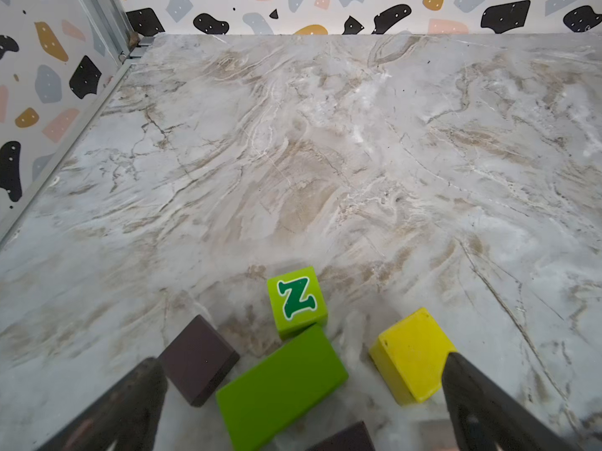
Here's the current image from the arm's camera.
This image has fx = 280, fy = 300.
Which way must you shift to be aligned with the dark brown block near x=197, y=358: left or right?
Left.

Along the tool's pointing axis, how far past the tip is the dark brown block near x=197, y=358?
3.3 cm.

